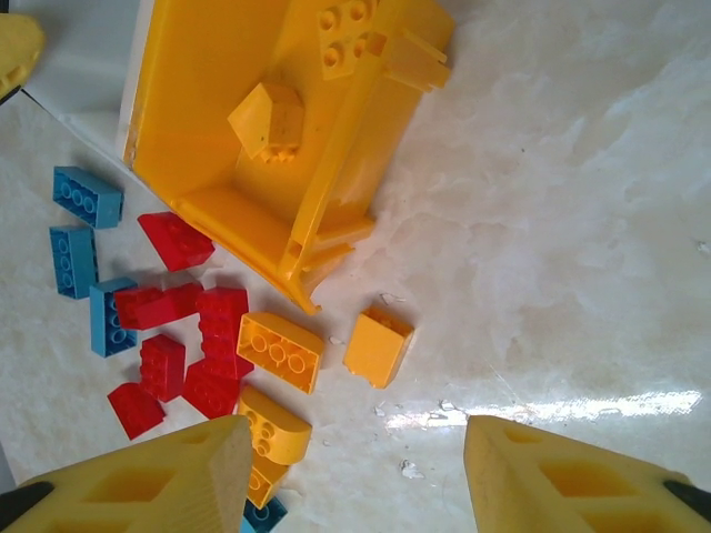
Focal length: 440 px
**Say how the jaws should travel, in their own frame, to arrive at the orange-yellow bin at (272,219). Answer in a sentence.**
The gripper should go 54mm to the left, 21mm down and 202mm forward.

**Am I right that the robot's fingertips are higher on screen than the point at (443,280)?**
No.

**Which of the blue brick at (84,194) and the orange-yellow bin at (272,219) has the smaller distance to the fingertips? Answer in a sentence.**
In the comparison of the blue brick at (84,194) and the orange-yellow bin, the gripper's nearest is the orange-yellow bin.

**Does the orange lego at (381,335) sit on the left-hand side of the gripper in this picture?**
No

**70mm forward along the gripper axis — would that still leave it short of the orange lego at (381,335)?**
Yes

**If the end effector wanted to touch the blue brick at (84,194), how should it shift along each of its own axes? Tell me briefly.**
You'd move 223mm to the left, 26mm down and 282mm forward.

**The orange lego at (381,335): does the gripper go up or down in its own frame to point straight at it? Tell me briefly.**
The gripper should go down.

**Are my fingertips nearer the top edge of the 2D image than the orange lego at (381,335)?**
No.

